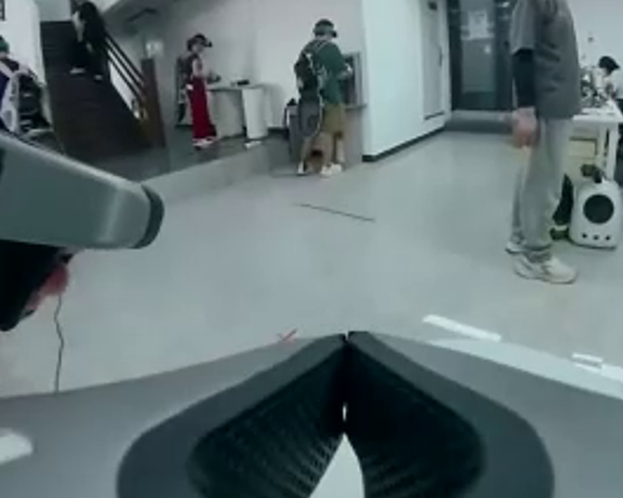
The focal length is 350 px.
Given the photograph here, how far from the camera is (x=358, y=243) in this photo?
7.549 ft

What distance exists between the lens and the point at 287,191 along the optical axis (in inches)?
131.37

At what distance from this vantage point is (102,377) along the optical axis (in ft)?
4.756

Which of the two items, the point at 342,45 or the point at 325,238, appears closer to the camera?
the point at 325,238

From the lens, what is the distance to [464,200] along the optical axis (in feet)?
8.691

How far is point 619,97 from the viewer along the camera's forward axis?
2.752 metres

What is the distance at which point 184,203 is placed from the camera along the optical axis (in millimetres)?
3318

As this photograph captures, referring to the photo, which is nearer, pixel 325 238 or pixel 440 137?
pixel 325 238

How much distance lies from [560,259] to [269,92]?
154.11 inches

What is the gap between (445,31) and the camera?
441.2cm

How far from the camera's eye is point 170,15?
4.916 meters

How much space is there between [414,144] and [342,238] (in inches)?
107.55

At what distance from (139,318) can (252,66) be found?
3.765m

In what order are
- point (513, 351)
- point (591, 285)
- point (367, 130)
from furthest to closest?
point (367, 130) → point (591, 285) → point (513, 351)

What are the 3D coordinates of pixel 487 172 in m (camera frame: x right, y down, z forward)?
(1.720, -0.698, 3.146)

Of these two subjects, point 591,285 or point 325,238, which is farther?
point 325,238

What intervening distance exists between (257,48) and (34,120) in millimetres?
3079

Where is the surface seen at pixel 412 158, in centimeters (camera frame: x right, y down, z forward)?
(117.4, -103.1, 391.4)

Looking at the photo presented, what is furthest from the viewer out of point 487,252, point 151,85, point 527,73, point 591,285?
point 151,85

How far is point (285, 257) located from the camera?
2.243 metres

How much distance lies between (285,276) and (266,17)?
11.777 ft

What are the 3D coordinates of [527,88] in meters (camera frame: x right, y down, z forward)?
(0.941, -0.667, 1.256)

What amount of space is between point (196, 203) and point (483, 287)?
8.603 feet
